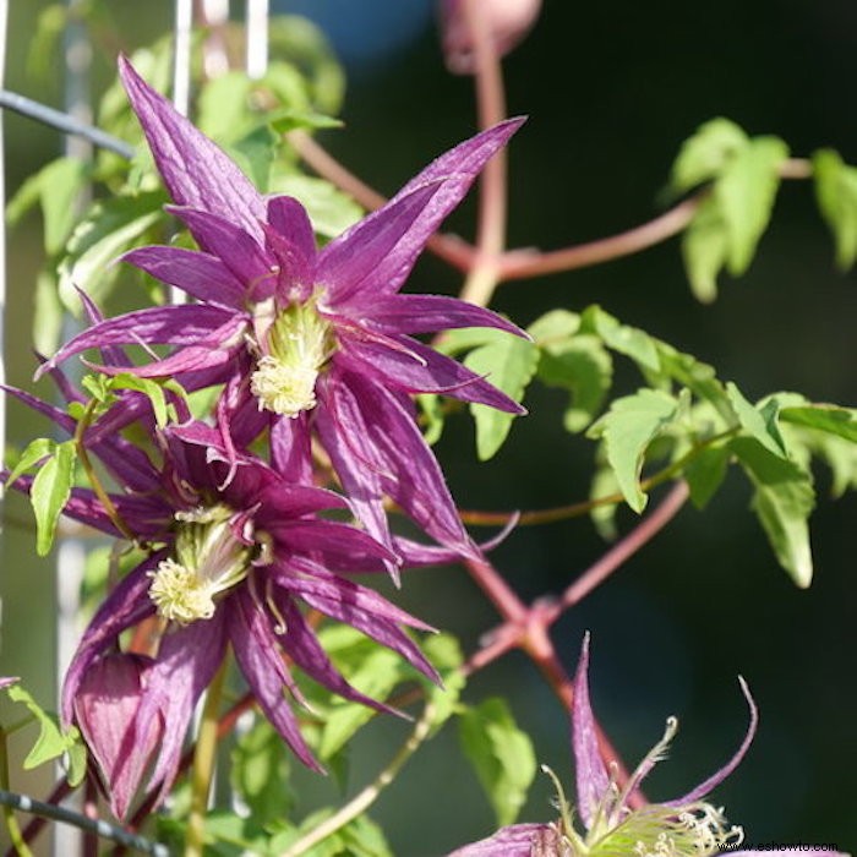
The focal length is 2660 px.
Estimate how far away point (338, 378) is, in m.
0.394
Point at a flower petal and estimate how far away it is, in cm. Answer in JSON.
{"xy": [587, 744], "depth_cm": 40.1}
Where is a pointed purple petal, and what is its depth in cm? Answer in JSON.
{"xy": [437, 207], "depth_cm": 38.0}
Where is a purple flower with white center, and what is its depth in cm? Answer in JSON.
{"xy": [310, 321], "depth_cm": 38.8}
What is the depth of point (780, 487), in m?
0.432
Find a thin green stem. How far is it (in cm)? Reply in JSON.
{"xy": [205, 767], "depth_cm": 40.7}
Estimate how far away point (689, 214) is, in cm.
56.9
